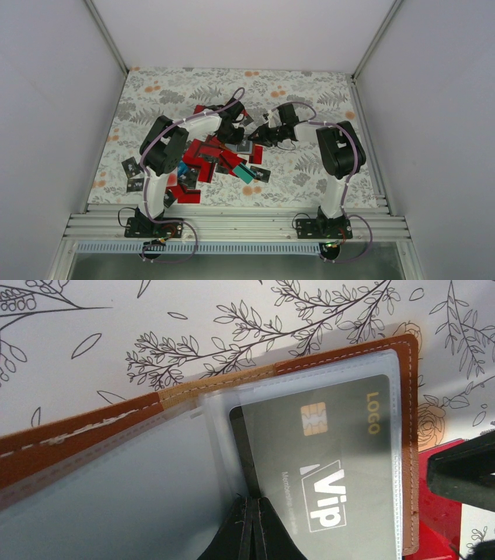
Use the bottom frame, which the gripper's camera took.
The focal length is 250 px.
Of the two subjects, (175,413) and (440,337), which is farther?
(440,337)

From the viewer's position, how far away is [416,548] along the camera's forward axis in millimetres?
128

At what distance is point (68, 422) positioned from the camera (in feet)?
0.245

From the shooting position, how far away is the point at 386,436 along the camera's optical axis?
3.59 inches

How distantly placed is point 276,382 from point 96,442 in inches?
2.27

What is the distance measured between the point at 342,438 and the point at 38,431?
9.5 cm

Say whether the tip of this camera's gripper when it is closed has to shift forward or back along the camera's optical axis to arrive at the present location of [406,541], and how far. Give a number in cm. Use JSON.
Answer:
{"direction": "forward", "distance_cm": 2.7}

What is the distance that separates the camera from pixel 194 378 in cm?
8.4

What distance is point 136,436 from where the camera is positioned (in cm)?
7.6

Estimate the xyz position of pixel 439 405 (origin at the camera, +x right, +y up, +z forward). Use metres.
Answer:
(0.086, 0.006, 0.113)

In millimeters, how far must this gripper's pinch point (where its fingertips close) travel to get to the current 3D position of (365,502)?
44

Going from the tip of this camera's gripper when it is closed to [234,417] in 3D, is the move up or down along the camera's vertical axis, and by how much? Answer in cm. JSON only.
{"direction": "up", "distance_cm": 3.5}

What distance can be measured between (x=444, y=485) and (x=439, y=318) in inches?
2.60

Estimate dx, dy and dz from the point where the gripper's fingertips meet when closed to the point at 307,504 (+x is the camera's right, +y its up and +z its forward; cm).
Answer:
(2.0, 0.2, 0.0)

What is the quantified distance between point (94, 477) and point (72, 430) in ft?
0.049

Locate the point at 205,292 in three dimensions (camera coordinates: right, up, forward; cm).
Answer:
(-1.4, 3.9, 7.8)

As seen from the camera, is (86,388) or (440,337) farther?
(440,337)

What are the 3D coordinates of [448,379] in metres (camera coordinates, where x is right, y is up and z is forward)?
(0.088, 0.018, 0.110)

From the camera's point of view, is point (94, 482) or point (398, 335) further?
point (398, 335)

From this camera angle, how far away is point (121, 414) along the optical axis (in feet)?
0.255

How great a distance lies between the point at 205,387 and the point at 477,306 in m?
0.118

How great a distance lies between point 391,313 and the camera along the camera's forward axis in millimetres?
96

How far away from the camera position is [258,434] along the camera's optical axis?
0.086 meters

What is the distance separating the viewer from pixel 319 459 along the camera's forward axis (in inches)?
3.55
